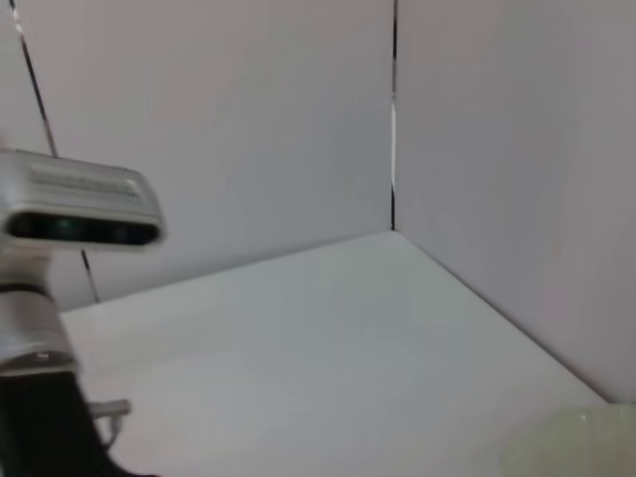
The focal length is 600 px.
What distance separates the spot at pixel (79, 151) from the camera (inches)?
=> 25.8
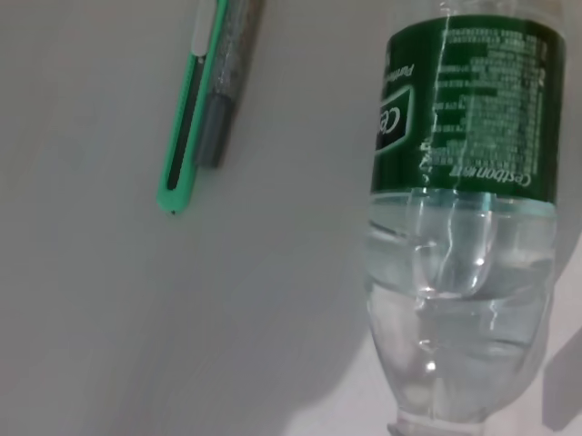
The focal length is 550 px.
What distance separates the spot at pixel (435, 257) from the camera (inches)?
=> 7.0
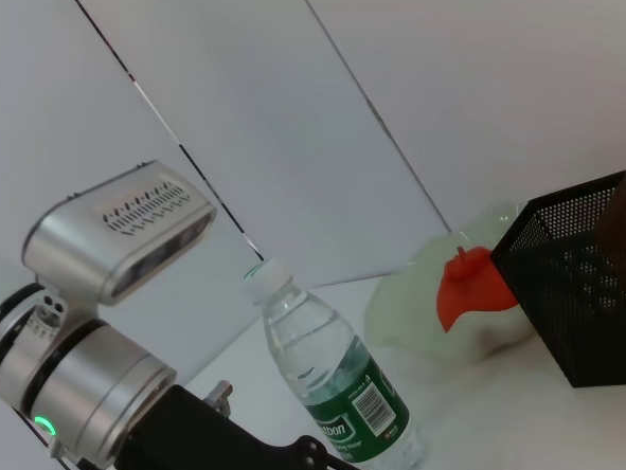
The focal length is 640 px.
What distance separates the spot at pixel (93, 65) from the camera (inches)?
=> 37.2
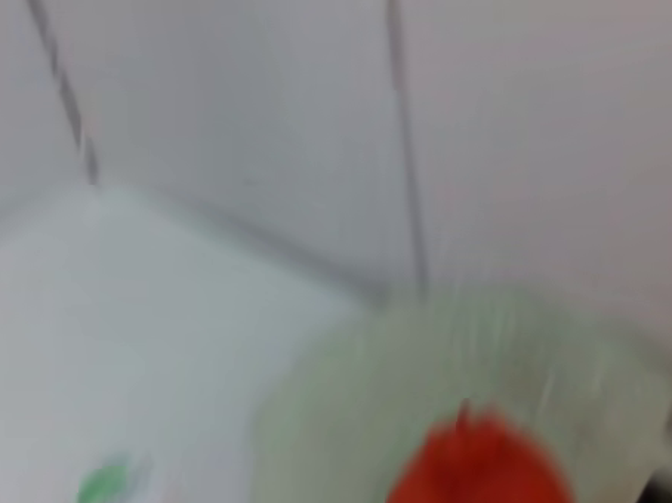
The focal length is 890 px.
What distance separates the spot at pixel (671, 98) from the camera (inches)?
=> 15.7
